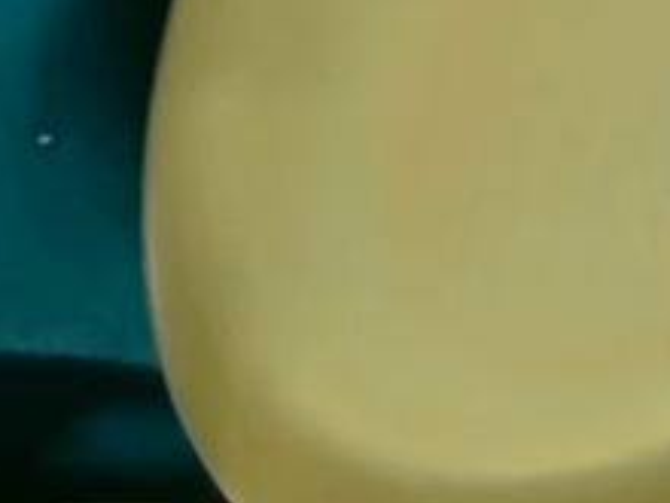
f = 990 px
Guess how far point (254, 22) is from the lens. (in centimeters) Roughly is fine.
About 13 cm.

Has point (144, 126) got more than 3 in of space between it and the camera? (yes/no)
Yes.

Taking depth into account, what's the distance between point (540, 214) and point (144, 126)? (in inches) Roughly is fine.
About 3 in.

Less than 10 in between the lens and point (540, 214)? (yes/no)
Yes.

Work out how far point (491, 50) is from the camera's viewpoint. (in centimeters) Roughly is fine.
About 15 cm.

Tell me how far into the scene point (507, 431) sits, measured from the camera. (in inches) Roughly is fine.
About 7 in.

